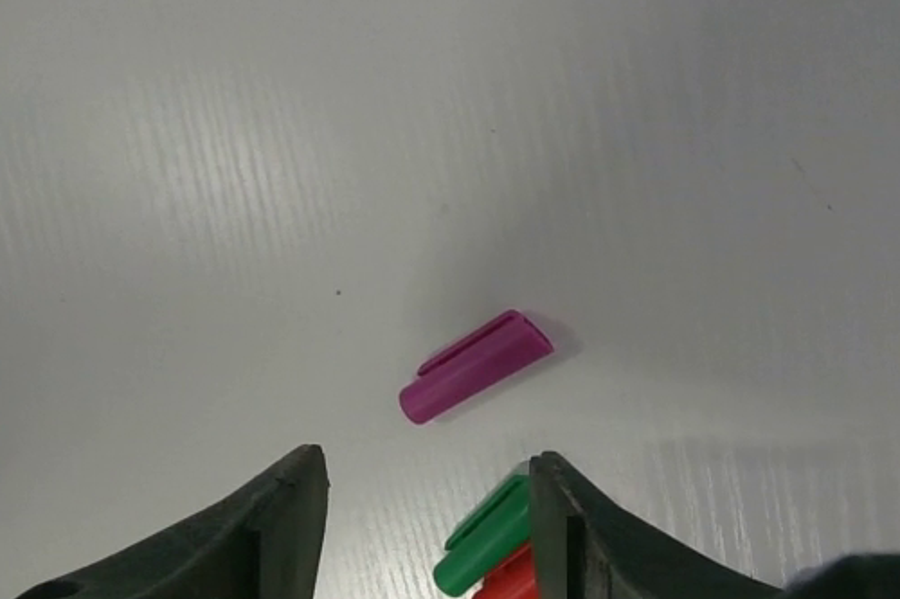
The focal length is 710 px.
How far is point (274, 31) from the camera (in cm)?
18.5
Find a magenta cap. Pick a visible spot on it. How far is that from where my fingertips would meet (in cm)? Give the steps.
Where the fingertips would meet: at (439, 456), depth ≈ 14.9 cm
Magenta cap: at (503, 346), depth ≈ 17.7 cm
Ahead = object depth − fingertip depth = 17.7 − 14.9 = 2.8 cm
Right of the fingertips ≈ 1.5 cm
Down from the fingertips ≈ -2.4 cm
Total distance = √(ahead² + right² + down²) = √(2.8² + 1.5² + (-2.4)²) = 4.0 cm
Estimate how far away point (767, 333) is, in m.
0.164
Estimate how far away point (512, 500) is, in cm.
18.4
